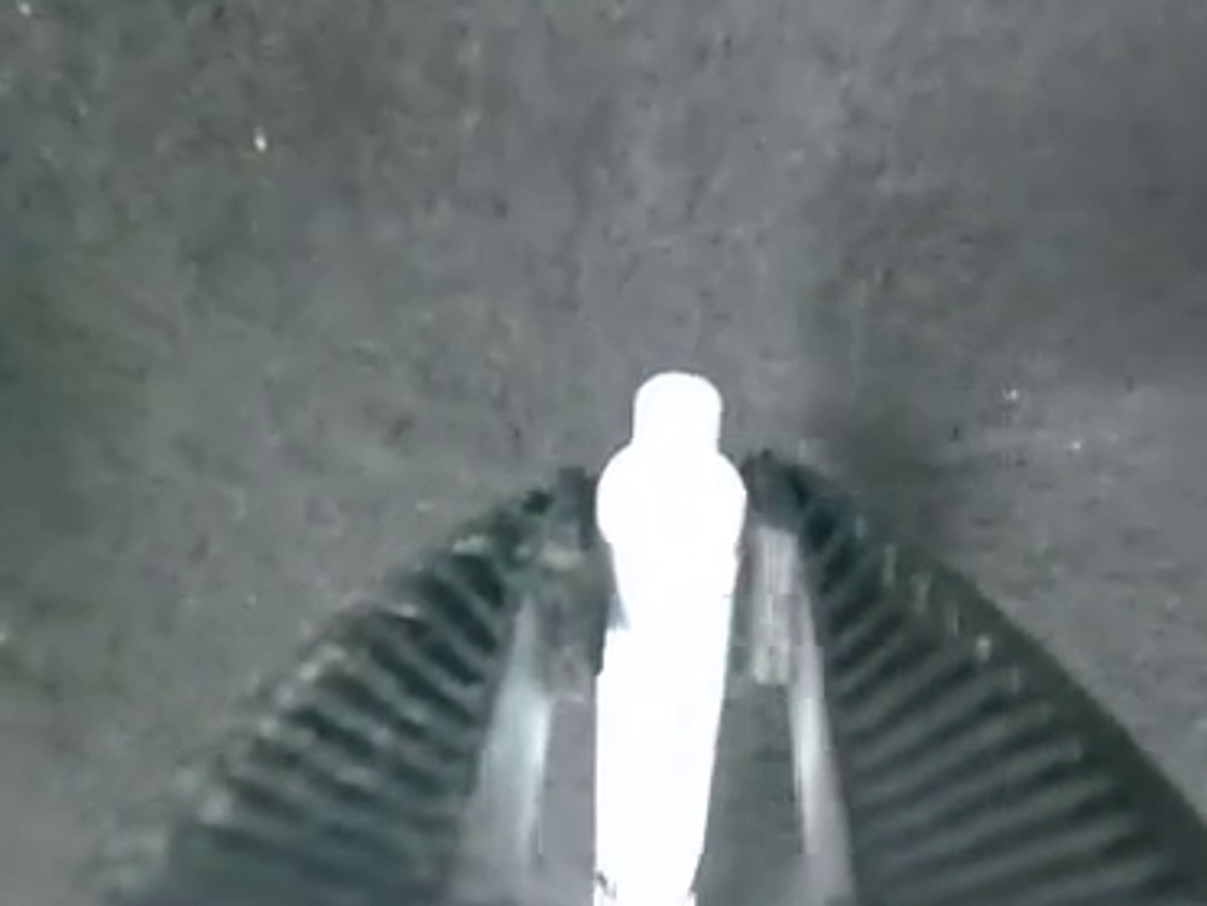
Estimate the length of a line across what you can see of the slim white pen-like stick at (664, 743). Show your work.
Physical size ≈ 1.1 cm
Endpoints: (599, 742), (716, 745)
Apparent size = √((716 − 599)² + (745 − 742)²) = 117 px
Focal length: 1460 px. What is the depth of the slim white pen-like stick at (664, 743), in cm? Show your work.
Distance from the camera = focal length × physical size / apparent size = 1460 × 1.1 / 117 = 13.7 cm
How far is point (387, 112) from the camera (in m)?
0.133
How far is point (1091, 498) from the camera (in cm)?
14.8
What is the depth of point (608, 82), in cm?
12.9
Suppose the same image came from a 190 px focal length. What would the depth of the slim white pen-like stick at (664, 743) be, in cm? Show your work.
Distance from the camera = focal length × physical size / apparent size = 190 × 1.1 / 117 = 1.8 cm
